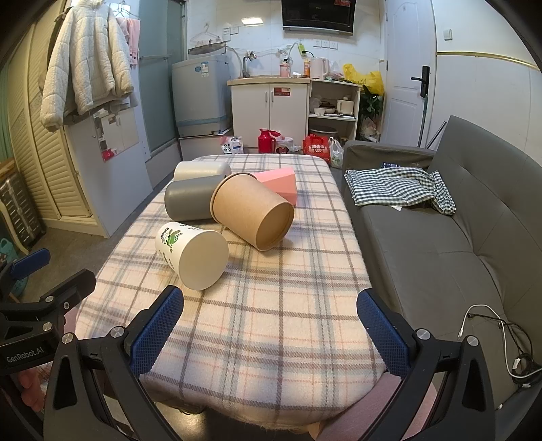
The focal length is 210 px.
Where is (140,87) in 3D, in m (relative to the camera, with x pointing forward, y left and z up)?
(1.131, 1.038, 1.112)

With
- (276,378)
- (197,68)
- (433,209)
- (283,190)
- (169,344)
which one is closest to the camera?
(276,378)

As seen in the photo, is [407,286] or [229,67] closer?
[407,286]

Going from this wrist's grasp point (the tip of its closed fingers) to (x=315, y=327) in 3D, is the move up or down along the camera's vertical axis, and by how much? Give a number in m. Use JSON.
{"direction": "down", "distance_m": 0.067}

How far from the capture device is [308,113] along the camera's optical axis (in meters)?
1.743

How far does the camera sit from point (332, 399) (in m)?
0.135

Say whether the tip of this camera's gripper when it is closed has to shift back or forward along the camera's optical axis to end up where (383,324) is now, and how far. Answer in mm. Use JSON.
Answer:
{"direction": "back", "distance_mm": 56}

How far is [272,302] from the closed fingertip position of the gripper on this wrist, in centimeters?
10.5

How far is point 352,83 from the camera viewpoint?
4.905ft

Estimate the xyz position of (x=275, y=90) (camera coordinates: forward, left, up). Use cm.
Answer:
(158.1, -3.8, 122.6)

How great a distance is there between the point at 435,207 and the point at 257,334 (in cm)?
91.7

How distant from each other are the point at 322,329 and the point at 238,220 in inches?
6.38

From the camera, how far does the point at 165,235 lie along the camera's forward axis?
0.233 metres

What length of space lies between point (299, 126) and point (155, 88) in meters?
1.385

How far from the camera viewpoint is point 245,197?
25.9cm

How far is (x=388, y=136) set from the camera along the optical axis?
1665mm

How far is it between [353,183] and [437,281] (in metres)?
0.544

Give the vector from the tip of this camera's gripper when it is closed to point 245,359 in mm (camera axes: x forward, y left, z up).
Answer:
(42, 25, -89)

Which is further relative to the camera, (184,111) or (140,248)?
(184,111)

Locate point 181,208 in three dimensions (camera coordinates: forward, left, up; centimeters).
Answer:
(30.7, 14.1, 3.1)

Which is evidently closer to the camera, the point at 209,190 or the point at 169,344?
the point at 169,344

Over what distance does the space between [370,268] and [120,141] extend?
1.601 metres

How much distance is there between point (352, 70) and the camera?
5.100 ft

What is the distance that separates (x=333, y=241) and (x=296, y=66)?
2211 millimetres

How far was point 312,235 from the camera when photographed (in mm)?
311

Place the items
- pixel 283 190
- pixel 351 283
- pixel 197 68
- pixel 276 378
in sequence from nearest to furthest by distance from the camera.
pixel 276 378, pixel 351 283, pixel 283 190, pixel 197 68

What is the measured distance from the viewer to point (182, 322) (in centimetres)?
20.0
